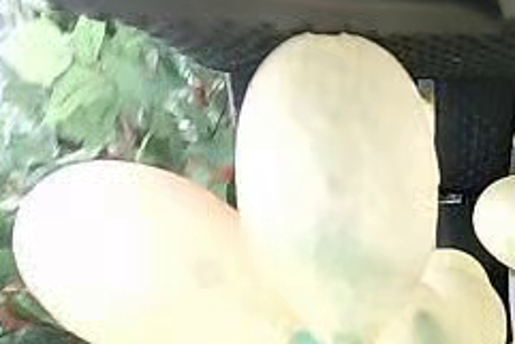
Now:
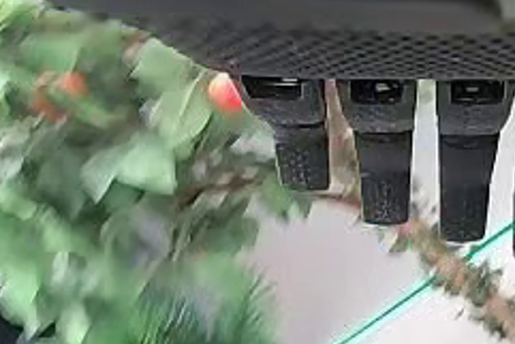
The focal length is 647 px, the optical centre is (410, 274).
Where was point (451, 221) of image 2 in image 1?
moved
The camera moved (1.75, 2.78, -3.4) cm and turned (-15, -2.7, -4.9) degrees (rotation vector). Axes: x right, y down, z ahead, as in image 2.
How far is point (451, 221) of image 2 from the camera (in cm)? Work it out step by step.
In image 1: it moved, so can't triangulate
Depth: about 19.8 cm
